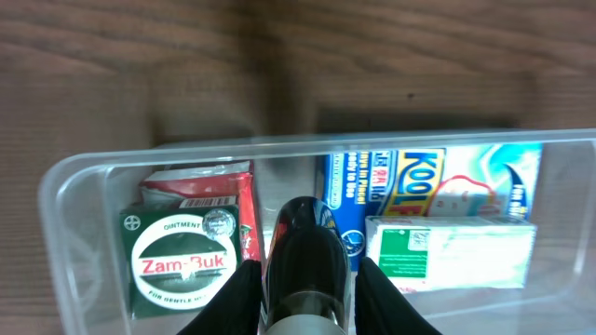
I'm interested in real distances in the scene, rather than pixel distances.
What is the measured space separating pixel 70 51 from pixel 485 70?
310 mm

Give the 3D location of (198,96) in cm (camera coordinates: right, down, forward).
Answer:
(-7.3, -5.1, 21.5)

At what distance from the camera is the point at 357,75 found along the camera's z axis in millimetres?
232

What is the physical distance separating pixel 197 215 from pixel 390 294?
0.126 metres

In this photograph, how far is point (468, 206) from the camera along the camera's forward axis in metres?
0.238

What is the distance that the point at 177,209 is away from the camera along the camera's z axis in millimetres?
168

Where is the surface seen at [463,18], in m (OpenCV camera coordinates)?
(0.129, -0.119, 0.237)

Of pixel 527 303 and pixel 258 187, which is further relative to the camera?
pixel 527 303

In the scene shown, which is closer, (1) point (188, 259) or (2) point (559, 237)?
(1) point (188, 259)

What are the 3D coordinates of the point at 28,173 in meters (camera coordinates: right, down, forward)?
(-0.188, 0.004, 0.207)

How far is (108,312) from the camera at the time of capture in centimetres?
23.8

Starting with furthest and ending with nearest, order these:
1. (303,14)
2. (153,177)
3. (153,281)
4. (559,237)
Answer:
(559,237) > (303,14) > (153,177) > (153,281)

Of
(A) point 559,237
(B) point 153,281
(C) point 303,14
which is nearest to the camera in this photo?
(B) point 153,281

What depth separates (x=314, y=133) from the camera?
0.236 meters

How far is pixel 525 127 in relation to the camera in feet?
0.882

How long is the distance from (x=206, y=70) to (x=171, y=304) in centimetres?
15.3

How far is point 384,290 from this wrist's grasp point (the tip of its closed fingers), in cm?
3.2

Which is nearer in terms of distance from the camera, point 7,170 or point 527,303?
point 7,170

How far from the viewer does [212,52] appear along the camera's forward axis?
21.1 centimetres

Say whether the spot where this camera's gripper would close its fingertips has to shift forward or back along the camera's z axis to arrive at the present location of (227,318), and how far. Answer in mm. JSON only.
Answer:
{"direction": "back", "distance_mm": 35}

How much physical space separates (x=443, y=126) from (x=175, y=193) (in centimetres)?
21.6

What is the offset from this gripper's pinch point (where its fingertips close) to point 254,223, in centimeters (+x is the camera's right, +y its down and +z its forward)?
(-2.9, 0.2, 9.9)

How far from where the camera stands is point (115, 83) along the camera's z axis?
0.204 meters

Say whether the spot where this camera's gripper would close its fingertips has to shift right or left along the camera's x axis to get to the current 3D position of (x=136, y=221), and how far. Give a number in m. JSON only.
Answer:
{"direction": "left", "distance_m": 0.089}

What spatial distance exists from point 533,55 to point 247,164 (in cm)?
25.8

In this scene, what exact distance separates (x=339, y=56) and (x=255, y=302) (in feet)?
0.627

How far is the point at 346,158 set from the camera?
0.214 m
